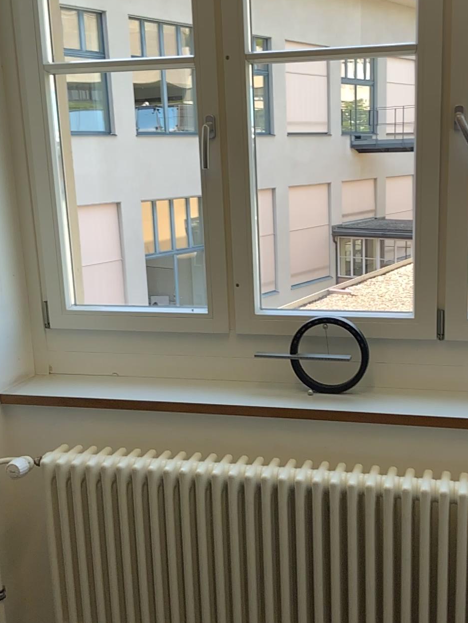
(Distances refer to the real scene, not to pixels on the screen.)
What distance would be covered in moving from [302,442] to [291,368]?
0.28 metres

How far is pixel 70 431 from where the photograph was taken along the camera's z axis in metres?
2.41

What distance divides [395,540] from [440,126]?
1099 millimetres

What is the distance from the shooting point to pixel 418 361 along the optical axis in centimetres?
225

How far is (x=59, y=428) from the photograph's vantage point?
7.95ft

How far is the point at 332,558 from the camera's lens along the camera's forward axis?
2.11 meters

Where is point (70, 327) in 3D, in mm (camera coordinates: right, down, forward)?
(-512, 51, 2538)

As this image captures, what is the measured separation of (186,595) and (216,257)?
0.96m

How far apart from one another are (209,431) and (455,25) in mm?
1276

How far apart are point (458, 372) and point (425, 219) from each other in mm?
452

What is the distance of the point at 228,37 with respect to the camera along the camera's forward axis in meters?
2.16

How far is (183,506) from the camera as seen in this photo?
7.11 feet

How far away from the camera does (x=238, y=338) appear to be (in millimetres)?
2392

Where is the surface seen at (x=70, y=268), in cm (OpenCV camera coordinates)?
(-56, -15, 276)

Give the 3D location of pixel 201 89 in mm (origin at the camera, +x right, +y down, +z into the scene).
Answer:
(-88, -612, 2198)

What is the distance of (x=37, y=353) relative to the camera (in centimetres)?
256

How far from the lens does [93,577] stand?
230 cm
